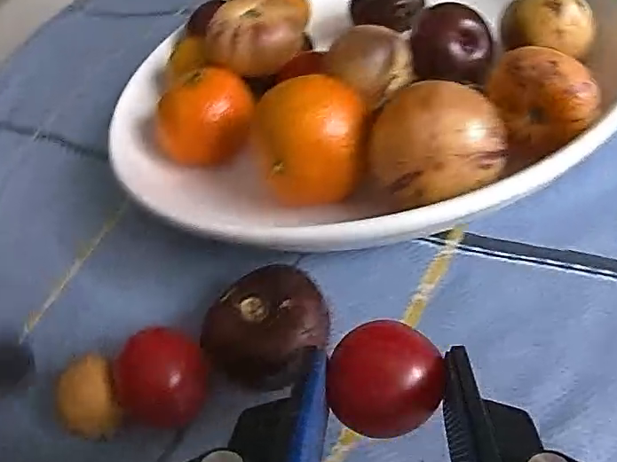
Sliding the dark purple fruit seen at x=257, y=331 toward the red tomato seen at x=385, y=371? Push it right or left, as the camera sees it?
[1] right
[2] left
[1]

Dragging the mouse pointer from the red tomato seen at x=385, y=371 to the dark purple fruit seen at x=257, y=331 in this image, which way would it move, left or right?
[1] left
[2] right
[1]

